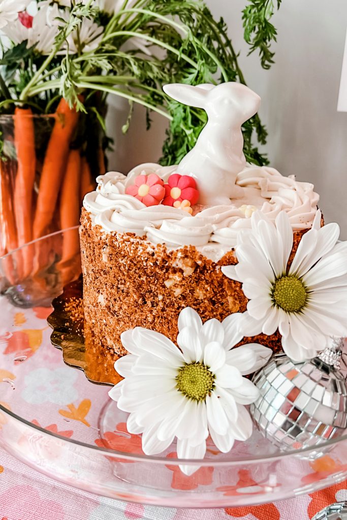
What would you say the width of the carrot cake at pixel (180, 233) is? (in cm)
14.2 cm
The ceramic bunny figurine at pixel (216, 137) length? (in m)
0.073 m
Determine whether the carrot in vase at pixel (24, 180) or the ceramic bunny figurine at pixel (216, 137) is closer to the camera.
the ceramic bunny figurine
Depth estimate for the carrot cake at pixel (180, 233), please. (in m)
0.452 m
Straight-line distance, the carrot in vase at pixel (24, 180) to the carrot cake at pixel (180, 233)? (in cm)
21.8 cm
